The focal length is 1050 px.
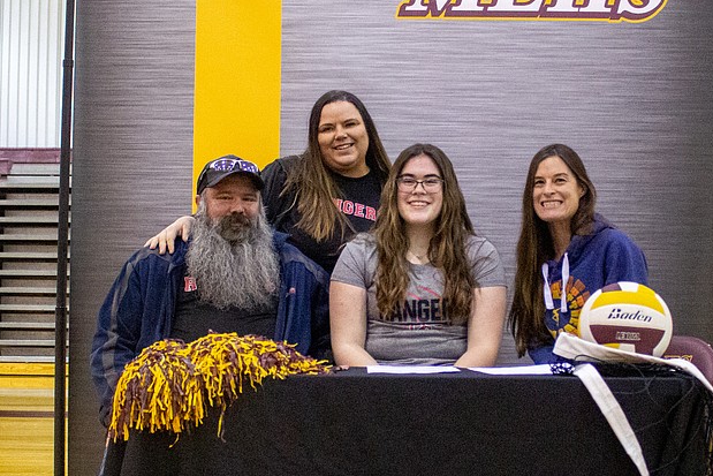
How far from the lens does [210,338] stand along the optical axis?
7.47ft

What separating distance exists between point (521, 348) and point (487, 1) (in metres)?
1.35

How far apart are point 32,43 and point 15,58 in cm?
25

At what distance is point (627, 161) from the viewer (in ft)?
12.1

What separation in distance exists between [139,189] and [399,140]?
938mm

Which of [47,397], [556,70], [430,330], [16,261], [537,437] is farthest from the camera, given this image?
[16,261]

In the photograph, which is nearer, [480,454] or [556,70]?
[480,454]

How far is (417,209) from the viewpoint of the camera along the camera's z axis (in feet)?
8.95

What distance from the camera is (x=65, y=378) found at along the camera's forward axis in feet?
11.9

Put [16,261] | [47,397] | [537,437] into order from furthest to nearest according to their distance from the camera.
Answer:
1. [16,261]
2. [47,397]
3. [537,437]

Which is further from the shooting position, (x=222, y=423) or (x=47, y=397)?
(x=47, y=397)

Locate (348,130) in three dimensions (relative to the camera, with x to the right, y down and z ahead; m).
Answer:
(-0.02, -0.32, 3.16)

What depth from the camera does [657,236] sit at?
366cm

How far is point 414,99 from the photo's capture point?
3776 millimetres

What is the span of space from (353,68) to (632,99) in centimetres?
100

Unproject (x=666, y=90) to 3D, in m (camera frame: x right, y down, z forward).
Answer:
(1.09, -0.52, 3.69)

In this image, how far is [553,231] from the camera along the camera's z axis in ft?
9.98

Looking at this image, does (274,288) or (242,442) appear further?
(274,288)

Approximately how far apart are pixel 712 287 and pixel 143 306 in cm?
199

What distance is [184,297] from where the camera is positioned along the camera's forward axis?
113 inches

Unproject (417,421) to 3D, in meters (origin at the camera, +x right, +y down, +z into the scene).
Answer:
(0.13, 0.37, 2.13)

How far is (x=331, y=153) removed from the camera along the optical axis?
10.4ft

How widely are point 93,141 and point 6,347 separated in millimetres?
8291
